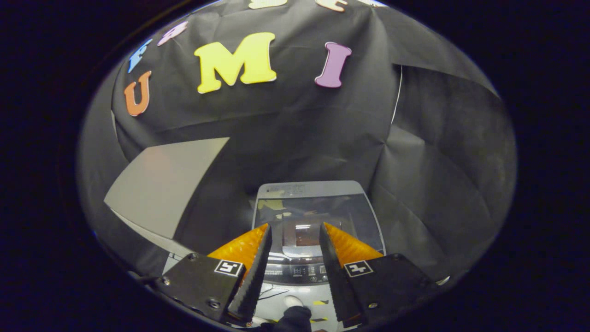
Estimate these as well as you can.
Given point (x=237, y=147) and point (x=256, y=260), return the one closer to the camera.
1. point (x=237, y=147)
2. point (x=256, y=260)
Answer: 2.
i need the depth for point (x=262, y=158)
1. 57.5 centimeters
2. 27.3 centimeters
Answer: 1.
Give me the range from the camera to point (x=396, y=189).
1. 57.8 centimeters
2. 18.2 centimeters
3. 10.2 centimeters
4. 32.4 centimeters
Answer: 1.
